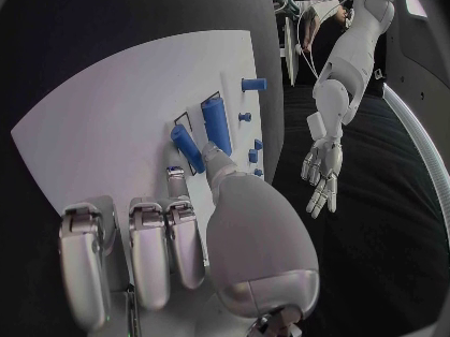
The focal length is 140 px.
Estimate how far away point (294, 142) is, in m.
1.176
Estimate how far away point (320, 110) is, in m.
0.242
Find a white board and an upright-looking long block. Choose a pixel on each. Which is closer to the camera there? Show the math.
White board: pixel (116, 108), depth ≈ 9.6 cm
Upright-looking long block: pixel (215, 121), depth ≈ 15.6 cm
Comparison: 9.6 < 15.6
Answer: white board
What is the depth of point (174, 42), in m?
0.125
